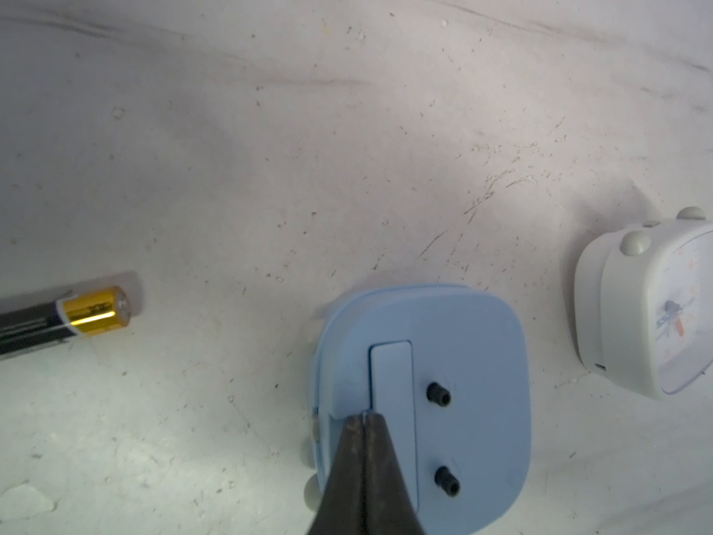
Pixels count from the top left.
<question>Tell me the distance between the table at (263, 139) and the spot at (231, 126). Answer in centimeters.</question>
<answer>1.4</answer>
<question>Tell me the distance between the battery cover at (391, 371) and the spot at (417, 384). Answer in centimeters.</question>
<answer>1.2</answer>
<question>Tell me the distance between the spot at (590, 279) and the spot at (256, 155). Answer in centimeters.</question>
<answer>19.2</answer>
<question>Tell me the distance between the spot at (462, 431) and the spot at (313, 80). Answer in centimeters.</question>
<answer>15.3</answer>
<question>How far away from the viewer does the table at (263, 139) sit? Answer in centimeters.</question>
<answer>13.0</answer>
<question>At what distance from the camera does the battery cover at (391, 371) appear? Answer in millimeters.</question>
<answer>103</answer>
